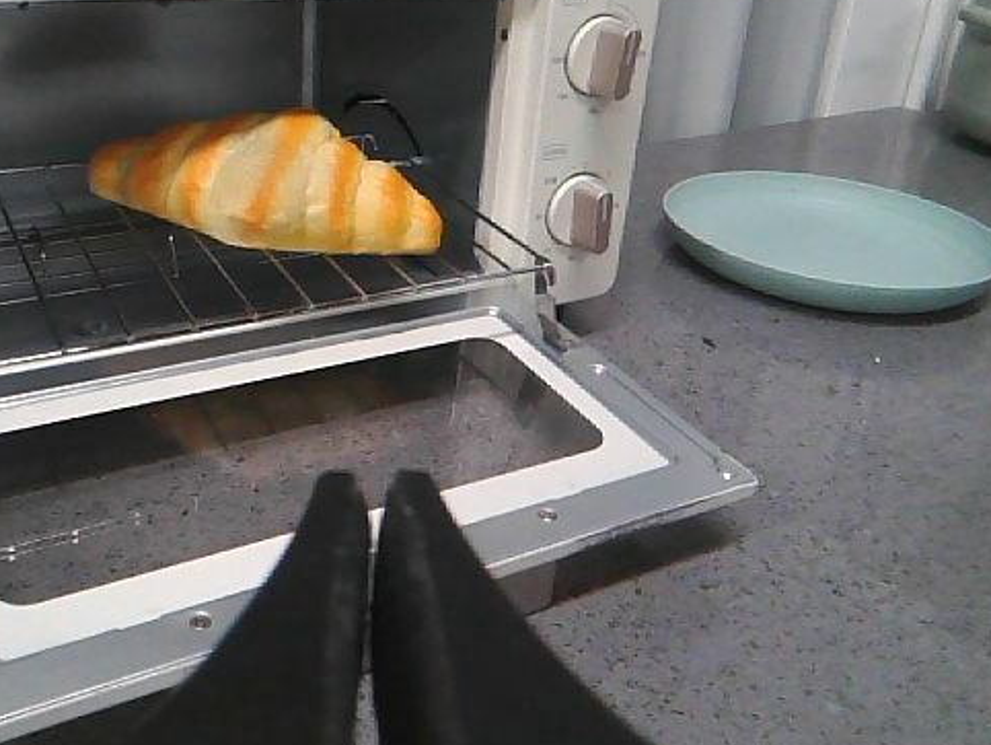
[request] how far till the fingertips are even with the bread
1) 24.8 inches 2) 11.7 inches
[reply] 2
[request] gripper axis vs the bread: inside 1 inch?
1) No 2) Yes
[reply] 1
